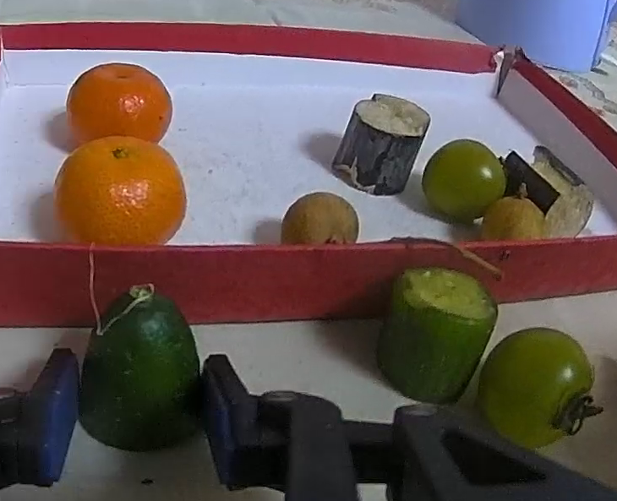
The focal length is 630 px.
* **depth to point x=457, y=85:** 15.3 in.
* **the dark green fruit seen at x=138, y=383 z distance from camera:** 5.4 in.
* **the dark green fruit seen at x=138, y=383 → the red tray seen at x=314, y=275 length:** 2.7 in.
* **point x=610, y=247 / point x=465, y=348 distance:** 3.9 in.
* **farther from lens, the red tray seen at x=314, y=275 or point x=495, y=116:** Point x=495, y=116.
